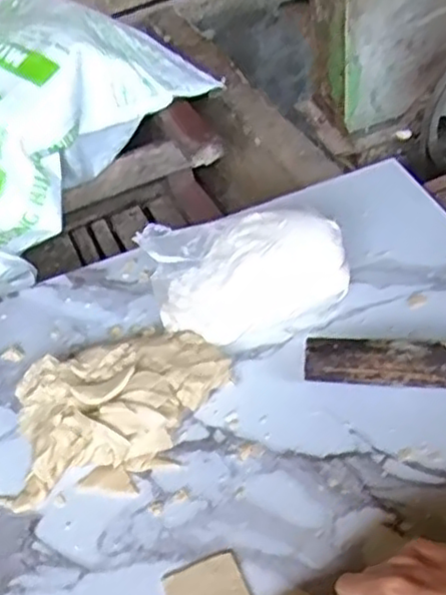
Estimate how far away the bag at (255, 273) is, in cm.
58.4
